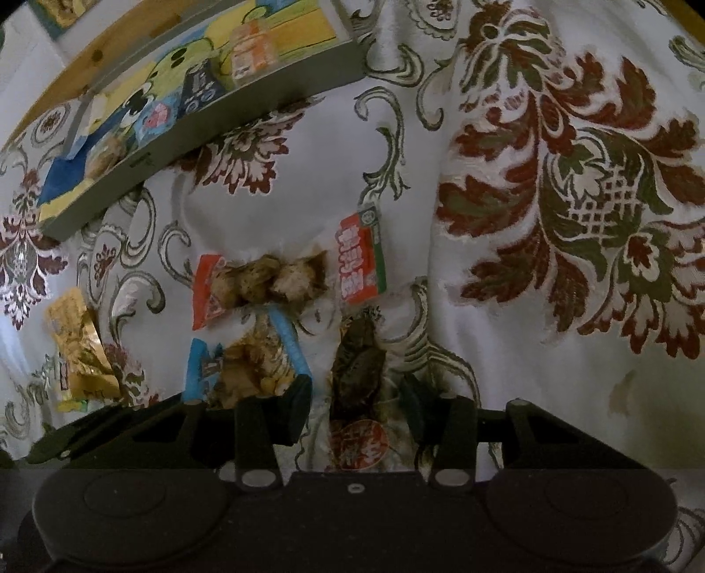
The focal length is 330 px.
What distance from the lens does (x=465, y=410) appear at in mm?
85

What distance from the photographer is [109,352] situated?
22.8 cm

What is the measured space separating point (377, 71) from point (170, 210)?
0.608 ft

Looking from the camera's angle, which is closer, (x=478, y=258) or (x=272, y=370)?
(x=478, y=258)

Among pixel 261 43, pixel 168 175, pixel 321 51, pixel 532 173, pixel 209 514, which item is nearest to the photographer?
pixel 209 514

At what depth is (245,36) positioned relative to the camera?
0.662ft

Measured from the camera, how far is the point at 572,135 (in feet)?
0.376

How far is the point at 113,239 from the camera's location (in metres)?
0.247

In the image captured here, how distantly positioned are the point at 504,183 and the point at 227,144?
0.192 m

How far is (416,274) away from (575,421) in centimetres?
11.2

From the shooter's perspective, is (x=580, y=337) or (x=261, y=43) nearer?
(x=580, y=337)

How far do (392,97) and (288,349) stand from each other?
176mm

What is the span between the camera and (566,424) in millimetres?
71

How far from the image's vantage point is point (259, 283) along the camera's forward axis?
0.201 metres

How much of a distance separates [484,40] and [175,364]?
28.6 centimetres

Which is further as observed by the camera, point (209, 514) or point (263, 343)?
point (263, 343)

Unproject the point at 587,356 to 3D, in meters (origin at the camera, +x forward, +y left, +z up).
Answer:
(0.121, -0.104, -0.023)

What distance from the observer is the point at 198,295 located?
22.1 cm

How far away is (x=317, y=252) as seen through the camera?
0.698ft

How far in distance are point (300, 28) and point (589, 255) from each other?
12.40 inches

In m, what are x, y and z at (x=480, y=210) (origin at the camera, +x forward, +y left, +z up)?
(0.129, -0.053, 0.040)

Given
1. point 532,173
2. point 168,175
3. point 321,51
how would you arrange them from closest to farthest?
1. point 532,173
2. point 321,51
3. point 168,175

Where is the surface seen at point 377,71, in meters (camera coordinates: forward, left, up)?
(0.187, -0.015, 0.162)
